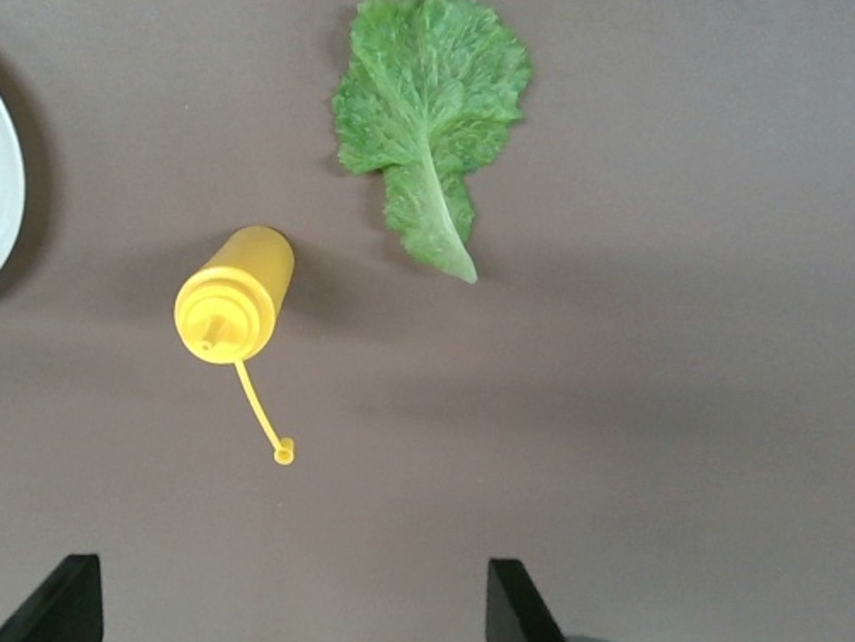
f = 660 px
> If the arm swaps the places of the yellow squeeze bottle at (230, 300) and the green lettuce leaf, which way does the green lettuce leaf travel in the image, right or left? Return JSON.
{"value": "left"}
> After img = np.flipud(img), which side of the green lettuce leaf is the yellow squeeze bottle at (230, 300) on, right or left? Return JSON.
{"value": "left"}
